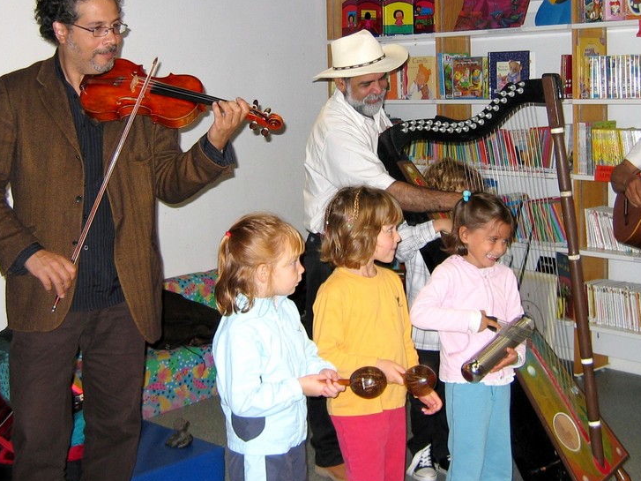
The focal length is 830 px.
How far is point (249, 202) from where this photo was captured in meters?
5.24

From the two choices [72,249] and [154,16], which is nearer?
[72,249]

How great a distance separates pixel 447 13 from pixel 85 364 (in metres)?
3.23

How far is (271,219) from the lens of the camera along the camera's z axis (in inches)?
86.0

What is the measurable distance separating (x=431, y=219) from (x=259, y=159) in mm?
2472

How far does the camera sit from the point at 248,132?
16.9ft

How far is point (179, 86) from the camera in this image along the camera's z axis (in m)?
2.69

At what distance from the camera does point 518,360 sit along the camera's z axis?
7.81ft

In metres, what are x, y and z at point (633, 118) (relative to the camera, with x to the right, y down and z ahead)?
(1.68, -0.65, 4.38)

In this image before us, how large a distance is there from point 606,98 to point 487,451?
2.26m

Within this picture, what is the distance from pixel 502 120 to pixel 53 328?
1.43 metres

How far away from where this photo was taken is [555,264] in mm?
3357

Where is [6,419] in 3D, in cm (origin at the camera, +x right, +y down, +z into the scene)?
(-124, 71, 339)

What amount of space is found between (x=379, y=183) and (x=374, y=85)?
439 millimetres

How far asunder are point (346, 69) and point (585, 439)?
1.59m

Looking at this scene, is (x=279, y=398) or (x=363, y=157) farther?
(x=363, y=157)

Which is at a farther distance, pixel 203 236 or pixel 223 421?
pixel 203 236

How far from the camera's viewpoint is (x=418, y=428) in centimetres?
328

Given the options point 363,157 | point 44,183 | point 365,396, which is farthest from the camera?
point 363,157

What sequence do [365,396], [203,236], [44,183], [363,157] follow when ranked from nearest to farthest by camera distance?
[365,396] → [44,183] → [363,157] → [203,236]

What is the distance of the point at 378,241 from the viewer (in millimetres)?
2424

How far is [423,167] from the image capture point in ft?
16.0

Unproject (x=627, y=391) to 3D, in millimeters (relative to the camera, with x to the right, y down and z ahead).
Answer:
(1585, 780, 4247)
